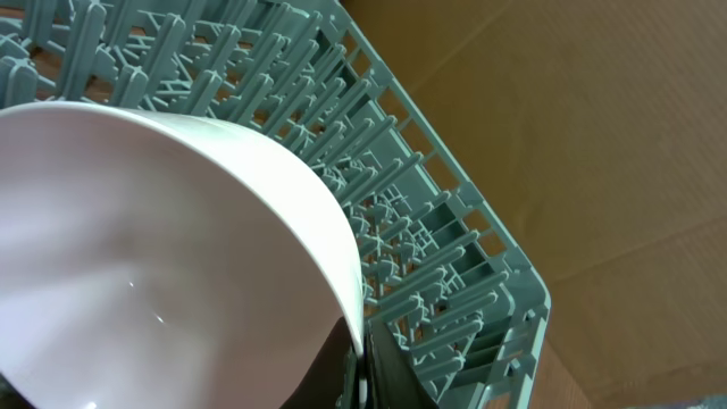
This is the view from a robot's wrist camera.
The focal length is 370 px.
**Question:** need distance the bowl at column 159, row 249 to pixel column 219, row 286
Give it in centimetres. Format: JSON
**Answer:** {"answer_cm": 2.7}

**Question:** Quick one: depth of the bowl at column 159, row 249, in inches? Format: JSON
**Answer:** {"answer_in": 5.5}

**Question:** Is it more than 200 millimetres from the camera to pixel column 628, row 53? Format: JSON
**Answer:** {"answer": true}

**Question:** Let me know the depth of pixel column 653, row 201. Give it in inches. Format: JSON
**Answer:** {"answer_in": 19.1}

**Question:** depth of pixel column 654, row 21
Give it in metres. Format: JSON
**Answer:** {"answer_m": 0.436}

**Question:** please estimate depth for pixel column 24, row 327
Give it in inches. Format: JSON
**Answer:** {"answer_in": 4.4}

